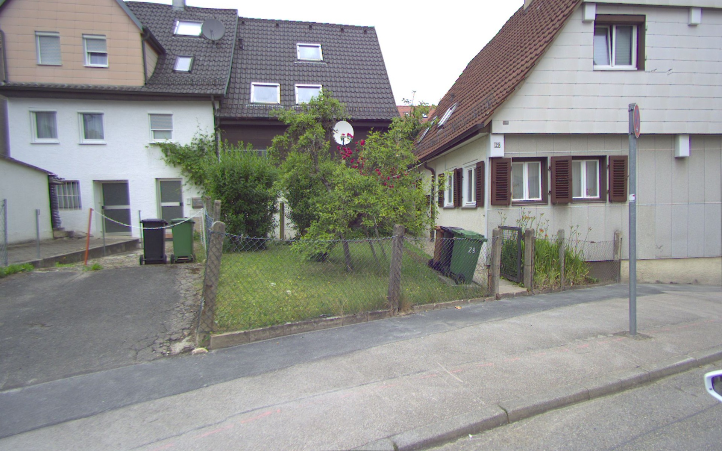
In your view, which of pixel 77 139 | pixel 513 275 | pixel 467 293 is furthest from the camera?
pixel 77 139

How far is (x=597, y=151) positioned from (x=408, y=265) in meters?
5.32

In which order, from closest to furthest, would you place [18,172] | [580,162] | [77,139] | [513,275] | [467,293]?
[467,293]
[513,275]
[580,162]
[18,172]
[77,139]

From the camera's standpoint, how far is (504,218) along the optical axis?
342 inches

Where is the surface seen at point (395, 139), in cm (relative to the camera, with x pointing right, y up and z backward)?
(55, 147, -640)

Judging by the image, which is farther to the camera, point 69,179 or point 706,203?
point 69,179

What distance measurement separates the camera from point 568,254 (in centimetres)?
786

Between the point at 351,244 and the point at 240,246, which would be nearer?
the point at 240,246

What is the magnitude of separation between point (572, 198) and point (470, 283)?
4257mm

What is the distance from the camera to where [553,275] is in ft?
25.2

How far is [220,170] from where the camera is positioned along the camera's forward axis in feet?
28.1

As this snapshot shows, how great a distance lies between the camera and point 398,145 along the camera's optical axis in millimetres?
6621

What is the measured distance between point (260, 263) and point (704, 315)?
7.56 m

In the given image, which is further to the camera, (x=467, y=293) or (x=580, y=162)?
(x=580, y=162)

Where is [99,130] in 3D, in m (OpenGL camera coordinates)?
(-9.67, 3.44, -13.54)

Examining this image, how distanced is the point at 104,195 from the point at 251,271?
10861 millimetres

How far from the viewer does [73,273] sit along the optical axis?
19.4ft

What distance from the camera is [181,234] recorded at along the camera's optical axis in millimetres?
7824

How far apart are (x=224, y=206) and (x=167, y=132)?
24.3ft

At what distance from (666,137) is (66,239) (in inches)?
605

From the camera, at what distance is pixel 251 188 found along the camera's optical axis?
8.86 metres

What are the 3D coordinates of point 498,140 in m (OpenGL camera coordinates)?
(3.07, 1.93, -8.46)

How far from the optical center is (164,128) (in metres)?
14.0
